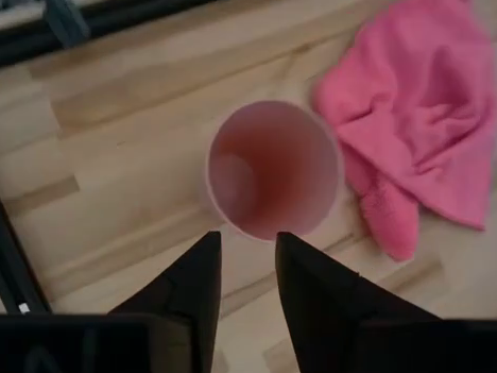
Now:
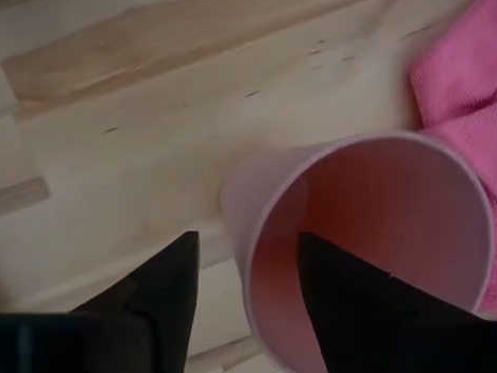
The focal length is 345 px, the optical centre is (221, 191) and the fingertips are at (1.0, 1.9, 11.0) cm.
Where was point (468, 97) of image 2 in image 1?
[352, 111]
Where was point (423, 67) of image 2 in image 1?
[318, 94]
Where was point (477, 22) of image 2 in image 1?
[348, 67]
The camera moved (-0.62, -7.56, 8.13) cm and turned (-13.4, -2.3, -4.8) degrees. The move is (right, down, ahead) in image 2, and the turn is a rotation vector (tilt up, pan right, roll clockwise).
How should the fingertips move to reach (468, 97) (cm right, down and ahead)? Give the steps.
In image 1: (352, 111)
Lens distortion: small
Corrected for the turn = (352, 111) rotated by (13.4, 2.3, 4.8) degrees = (391, 31)
Shift in x = 391 - 468 = -77 px
Pixels from centre = 391 - 221 = 170 px
Depth = (focal length * move right - pixels from centre * move ahead) / shift = (345 * (-0.62) - 170 * 8.13) / (-77) = (-213.9 - 1382.1) / (-77) = -1596 / (-77) = 20.7 cm
Right of the camera: about 15.1 cm
Down from the camera: about -5.7 cm
Offset = (right, down, depth) - fingertips = (15.1, -5.7, 20.7) - (1.0, 1.9, 11.0) = (14.1, -7.6, 9.7) cm
Between the fingers? no
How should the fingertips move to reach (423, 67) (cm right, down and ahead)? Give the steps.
In image 1: (318, 94)
Lens distortion: small
Corrected for the turn = (318, 94) rotated by (13.4, 2.3, 4.8) degrees = (356, 7)
Shift in x = 356 - 423 = -67 px
Pixels from centre = 356 - 221 = 135 px
Depth = (focal length * move right - pixels from centre * move ahead) / shift = (345 * (-0.62) - 135 * 8.13) / (-67) = (-213.9 - 1097.55) / (-67) = -1311.45 / (-67) = 19.6 cm
Right of the camera = (x - centre x) * depth / focal length = (423 - 221) * 19.6 / 345 = 11.5 cm
Down from the camera = (y - centre y) * depth / focal length = (67 - 191) * 19.6 / 345 = -7.0 cm
Offset = (right, down, depth) - fingertips = (11.5, -7.0, 19.6) - (1.0, 1.9, 11.0) = (10.5, -8.9, 8.6) cm
Between the fingers? no
